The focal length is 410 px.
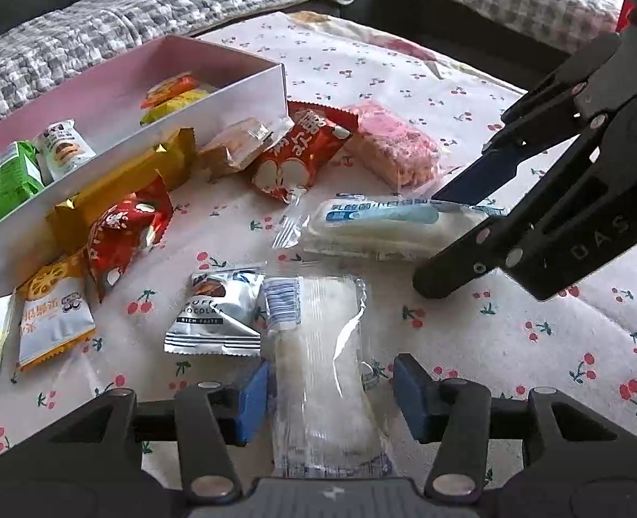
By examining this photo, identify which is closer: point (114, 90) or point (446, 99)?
point (446, 99)

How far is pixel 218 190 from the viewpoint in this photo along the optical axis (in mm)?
249

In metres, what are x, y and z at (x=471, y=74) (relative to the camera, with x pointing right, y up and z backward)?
(0.149, 0.184, -0.356)

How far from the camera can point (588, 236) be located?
9.7 centimetres

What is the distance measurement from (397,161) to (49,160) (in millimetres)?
251

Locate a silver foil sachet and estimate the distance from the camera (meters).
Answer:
(218, 312), 0.161 meters

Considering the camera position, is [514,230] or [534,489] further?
[514,230]

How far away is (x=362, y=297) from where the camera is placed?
17.8 cm

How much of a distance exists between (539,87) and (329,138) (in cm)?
12.5

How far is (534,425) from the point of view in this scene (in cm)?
7.6

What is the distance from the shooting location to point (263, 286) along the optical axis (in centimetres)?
17.7

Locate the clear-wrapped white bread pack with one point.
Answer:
(322, 365)

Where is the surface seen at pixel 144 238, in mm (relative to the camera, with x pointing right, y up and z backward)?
(-84, 10, -185)

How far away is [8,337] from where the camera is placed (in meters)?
0.185

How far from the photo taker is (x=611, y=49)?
0.419 ft

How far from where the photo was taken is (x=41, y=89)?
13.53 inches

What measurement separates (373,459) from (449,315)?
8.3cm

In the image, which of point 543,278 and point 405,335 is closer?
point 543,278

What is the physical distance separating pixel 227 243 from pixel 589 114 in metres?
0.185
